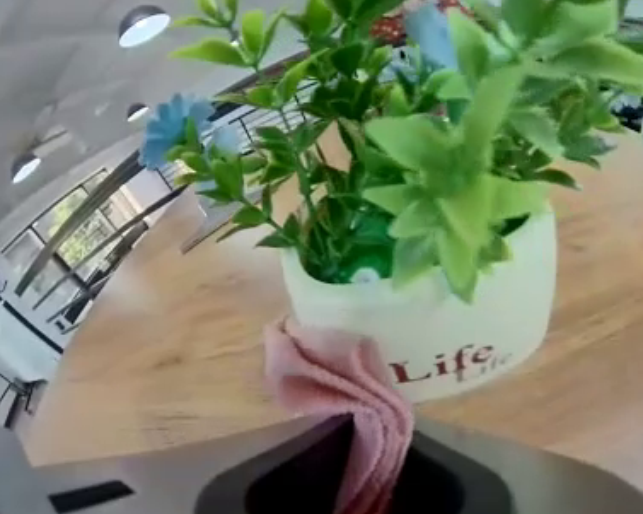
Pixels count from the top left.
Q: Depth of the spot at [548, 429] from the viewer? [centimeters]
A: 7.2 cm.
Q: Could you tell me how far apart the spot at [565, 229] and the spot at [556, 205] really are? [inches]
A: 1.3 in.
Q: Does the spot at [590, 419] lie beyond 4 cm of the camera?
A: Yes.
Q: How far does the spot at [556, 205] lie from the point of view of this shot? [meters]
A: 0.168 m.
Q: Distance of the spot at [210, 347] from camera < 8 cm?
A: No.
